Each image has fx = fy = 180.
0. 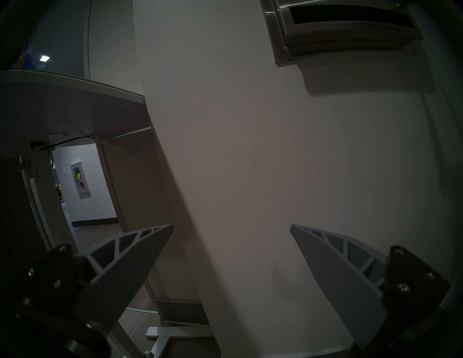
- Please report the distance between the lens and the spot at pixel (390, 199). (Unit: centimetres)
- Along the camera's viewing axis, the spot at pixel (390, 199) is 32.6 cm out.
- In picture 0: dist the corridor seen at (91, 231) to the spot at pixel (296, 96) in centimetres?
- Taking depth into account, the corridor seen at (91, 231) and the spot at pixel (296, 96) are 356.4 cm apart.
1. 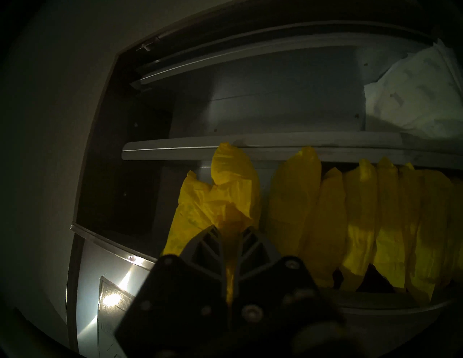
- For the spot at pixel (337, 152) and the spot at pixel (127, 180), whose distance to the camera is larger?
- Depth comparison of the spot at pixel (337, 152) and the spot at pixel (127, 180): the farther is the spot at pixel (127, 180).
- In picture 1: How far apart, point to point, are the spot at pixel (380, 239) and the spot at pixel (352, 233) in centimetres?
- Between the spot at pixel (380, 239) and the spot at pixel (352, 233), the distance is 1.9 cm.
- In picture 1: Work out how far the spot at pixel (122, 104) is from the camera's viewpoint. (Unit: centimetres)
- Along the camera's viewing axis, the spot at pixel (122, 104) is 26.3 cm out.
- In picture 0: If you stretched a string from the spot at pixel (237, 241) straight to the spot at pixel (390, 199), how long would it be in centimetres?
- The real-world distance between the spot at pixel (237, 241) and the spot at pixel (390, 199) is approximately 34.8 cm.
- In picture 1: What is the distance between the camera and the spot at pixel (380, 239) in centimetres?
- The estimated depth of the spot at pixel (380, 239) from the camera is 10.1 cm.
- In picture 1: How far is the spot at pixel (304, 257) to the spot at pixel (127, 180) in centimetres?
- The spot at pixel (304, 257) and the spot at pixel (127, 180) are 27.8 cm apart.
